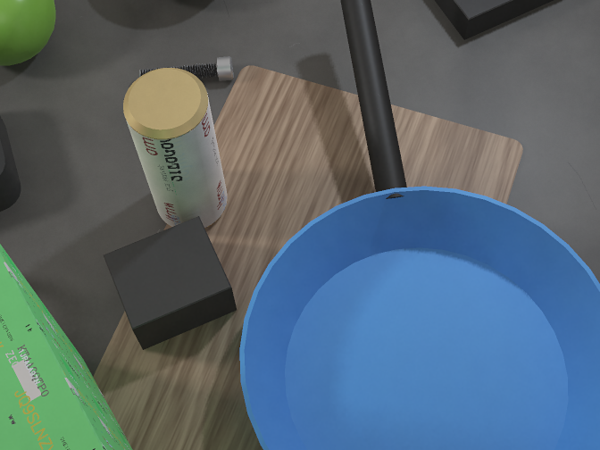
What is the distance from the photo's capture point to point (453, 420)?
23.88 inches

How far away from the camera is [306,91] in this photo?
2.398 ft

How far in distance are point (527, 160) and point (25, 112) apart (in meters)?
0.391

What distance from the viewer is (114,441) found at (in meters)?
0.484

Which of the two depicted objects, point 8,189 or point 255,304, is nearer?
point 255,304

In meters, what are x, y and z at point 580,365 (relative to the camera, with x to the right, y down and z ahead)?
(0.182, 0.091, 0.610)

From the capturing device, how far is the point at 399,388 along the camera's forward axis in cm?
61.7

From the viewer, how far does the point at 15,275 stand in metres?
0.454

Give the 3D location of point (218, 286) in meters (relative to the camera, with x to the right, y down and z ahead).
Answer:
(-0.054, 0.040, 0.613)

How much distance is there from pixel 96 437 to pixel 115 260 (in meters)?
0.237

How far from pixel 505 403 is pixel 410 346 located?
0.071m

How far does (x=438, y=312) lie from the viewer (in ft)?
2.102

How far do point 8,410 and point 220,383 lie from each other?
23.5cm

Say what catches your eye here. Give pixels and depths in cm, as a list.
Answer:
- can (177,145): 56.9 cm
- box (170,282): 61.5 cm

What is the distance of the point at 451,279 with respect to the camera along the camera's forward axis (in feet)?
2.138

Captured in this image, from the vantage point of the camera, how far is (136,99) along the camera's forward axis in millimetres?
570
